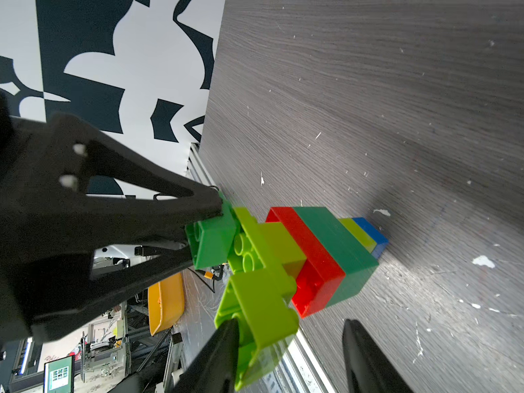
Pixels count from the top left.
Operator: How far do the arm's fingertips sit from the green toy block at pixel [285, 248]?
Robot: Estimated at 42 mm.
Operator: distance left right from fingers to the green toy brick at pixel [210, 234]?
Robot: About 47 mm left, I think.
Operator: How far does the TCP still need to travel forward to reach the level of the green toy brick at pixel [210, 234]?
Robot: Looks like 39 mm.
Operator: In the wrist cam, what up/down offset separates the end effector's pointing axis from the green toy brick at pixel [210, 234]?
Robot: 19 mm up relative to the gripper axis.
